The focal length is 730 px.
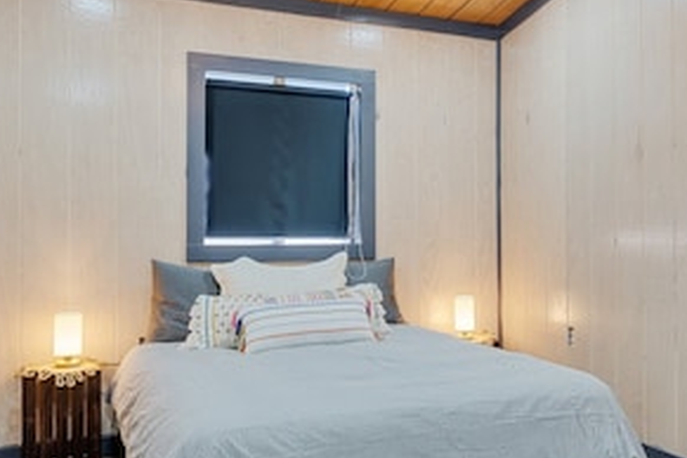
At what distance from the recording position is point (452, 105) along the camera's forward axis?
4.57m

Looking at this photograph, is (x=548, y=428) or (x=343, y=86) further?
(x=343, y=86)

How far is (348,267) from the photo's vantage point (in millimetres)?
4170

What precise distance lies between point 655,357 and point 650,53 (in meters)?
1.43

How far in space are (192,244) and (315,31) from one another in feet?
4.58

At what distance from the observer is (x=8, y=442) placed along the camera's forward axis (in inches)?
150

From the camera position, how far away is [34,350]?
12.6 feet

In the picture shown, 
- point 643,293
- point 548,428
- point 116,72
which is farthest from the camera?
point 116,72

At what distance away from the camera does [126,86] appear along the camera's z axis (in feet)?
13.2

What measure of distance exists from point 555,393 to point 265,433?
971 millimetres

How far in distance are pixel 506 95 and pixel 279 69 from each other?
1429 millimetres

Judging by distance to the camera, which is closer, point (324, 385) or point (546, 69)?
point (324, 385)

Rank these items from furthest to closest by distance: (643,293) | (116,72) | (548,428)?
1. (116,72)
2. (643,293)
3. (548,428)

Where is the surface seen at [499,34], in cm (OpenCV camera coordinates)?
(102, -126, 465)

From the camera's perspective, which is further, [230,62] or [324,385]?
[230,62]

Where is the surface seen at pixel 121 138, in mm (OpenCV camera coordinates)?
(-1110, -468, 4008)

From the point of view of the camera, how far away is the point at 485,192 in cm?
463

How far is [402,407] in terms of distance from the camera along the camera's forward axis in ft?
7.43

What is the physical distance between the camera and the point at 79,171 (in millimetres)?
3940

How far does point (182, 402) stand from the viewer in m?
2.46

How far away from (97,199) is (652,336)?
283 centimetres

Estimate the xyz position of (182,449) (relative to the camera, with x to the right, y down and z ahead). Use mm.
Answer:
(-421, 601, 2087)

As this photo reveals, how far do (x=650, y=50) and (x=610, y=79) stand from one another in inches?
12.5
